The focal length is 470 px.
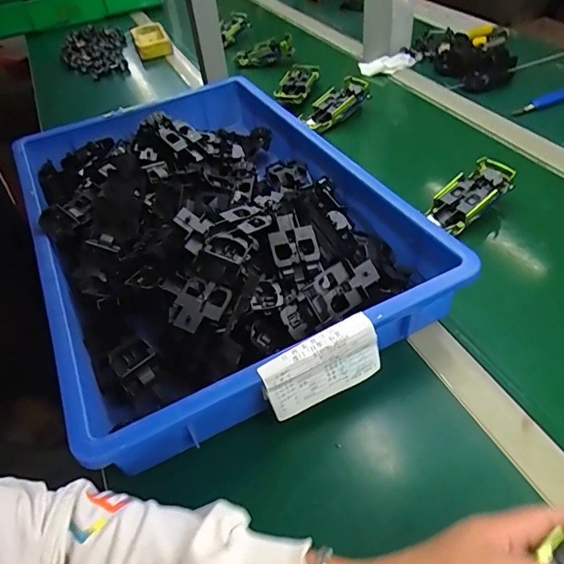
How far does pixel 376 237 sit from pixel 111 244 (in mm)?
294

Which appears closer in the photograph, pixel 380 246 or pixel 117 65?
pixel 380 246

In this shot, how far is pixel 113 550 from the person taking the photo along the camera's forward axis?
0.888 ft

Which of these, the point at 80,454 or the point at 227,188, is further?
the point at 227,188

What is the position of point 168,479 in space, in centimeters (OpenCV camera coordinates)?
(-9.3, 16.2, 38.3)

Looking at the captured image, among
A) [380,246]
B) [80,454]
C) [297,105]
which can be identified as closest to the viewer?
[80,454]

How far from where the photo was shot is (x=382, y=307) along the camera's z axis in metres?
0.391

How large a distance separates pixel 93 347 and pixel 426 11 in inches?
43.01

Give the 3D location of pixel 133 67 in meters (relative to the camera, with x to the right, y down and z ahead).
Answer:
(-0.342, -0.495, 1.078)

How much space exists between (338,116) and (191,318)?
0.529 meters

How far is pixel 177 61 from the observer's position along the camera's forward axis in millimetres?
1131

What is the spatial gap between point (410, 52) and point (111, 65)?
2.250ft

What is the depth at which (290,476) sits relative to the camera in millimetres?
377

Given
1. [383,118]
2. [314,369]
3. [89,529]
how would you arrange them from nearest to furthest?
[89,529], [314,369], [383,118]

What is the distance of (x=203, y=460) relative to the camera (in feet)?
1.290

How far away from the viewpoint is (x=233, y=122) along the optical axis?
2.634 feet

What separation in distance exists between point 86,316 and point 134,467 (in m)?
0.173

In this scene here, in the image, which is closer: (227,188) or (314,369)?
(314,369)

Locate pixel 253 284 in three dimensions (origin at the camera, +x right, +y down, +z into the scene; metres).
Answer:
(-0.024, 0.002, 0.391)

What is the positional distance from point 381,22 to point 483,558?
37.15 inches

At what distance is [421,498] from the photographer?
36.3 centimetres

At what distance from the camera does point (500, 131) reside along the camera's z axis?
2.355 ft

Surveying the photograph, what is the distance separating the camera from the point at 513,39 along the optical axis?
3.274ft
